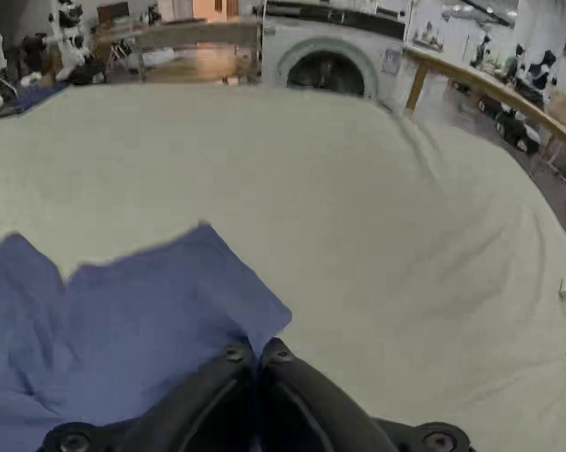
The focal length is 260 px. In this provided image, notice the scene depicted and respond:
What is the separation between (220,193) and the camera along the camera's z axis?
318 mm

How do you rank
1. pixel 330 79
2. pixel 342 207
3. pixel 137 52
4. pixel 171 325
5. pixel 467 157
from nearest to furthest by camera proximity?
1. pixel 171 325
2. pixel 342 207
3. pixel 467 157
4. pixel 330 79
5. pixel 137 52

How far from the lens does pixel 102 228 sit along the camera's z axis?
0.840 ft

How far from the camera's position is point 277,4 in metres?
0.796

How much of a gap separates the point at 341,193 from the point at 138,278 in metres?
0.264

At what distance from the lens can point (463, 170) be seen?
44.5cm

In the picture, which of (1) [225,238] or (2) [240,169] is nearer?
(1) [225,238]

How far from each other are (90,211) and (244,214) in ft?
0.681

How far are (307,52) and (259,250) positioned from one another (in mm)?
1022

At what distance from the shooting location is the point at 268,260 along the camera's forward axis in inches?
10.04

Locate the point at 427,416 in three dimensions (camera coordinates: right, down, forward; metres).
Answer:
(0.130, 0.162, 0.160)

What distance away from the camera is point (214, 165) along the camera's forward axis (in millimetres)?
359

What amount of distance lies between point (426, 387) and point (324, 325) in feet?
0.376

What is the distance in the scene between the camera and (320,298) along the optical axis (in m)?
0.232

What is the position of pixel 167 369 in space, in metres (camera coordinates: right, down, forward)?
(-0.074, 0.095, 0.141)

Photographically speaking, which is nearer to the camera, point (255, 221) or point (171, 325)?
point (171, 325)

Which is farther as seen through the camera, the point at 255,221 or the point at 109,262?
the point at 255,221

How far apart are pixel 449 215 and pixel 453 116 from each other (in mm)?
3600

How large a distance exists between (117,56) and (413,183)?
4.724m

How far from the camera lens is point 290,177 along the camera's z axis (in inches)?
13.96

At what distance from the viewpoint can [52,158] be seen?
35.1cm

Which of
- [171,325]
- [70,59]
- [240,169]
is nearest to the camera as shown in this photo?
[171,325]

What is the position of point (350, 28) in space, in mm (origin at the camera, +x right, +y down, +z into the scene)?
(293, -786, 816)
